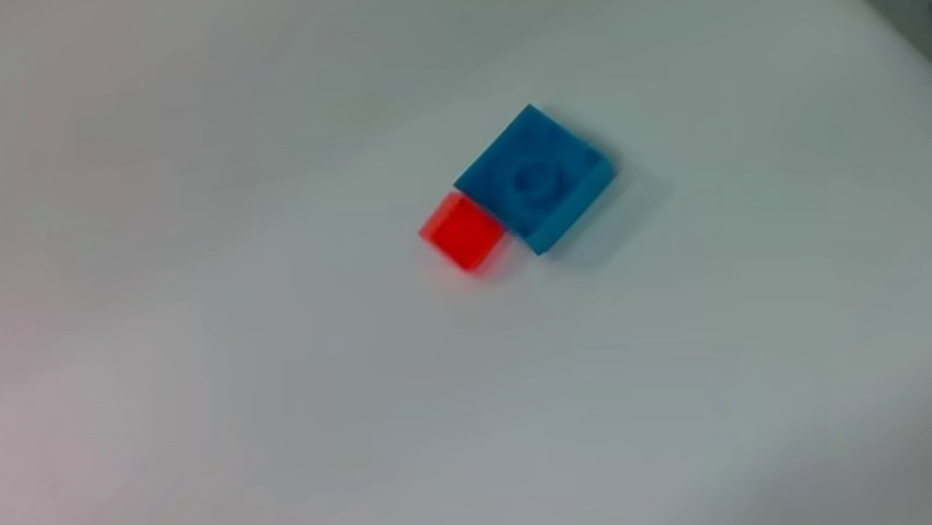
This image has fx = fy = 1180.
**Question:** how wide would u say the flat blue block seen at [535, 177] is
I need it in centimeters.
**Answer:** 3.4 cm

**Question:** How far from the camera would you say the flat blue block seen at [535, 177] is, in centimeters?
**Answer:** 32.6 cm

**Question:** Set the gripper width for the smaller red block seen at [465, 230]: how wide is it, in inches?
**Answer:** 0.8 in

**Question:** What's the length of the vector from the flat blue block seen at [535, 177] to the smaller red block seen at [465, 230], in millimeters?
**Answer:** 24 mm

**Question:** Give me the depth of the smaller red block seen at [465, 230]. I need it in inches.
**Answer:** 12.8 in

